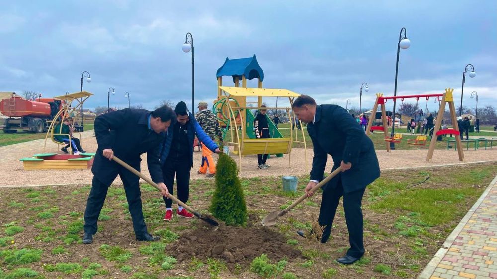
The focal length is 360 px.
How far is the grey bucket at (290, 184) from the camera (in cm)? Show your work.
Opposite edges: (289, 175), (289, 192)
Real size ≈ 30.4 cm
Apparent size = 192 - 175 = 17 px
Distance from the camera = focal length · real size / apparent size = 360 · 30.4 / 17 = 643.8 cm
